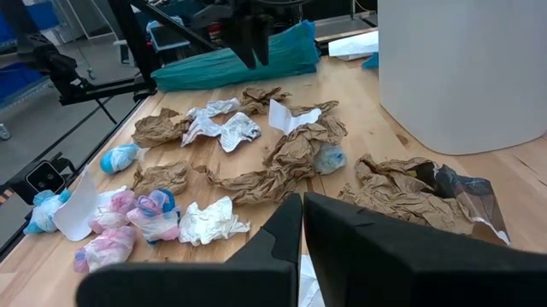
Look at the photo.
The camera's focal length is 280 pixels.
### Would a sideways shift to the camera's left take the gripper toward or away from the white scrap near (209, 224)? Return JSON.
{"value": "toward"}

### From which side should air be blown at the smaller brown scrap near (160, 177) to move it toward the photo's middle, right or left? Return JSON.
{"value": "left"}

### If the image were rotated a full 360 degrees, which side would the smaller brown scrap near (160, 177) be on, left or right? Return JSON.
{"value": "left"}

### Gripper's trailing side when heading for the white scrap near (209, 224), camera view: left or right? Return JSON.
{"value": "right"}

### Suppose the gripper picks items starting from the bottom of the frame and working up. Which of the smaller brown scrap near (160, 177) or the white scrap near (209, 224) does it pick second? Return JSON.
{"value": "the smaller brown scrap"}

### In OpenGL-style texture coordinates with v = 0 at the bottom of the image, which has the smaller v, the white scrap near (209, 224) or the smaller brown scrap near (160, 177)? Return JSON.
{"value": "the white scrap"}

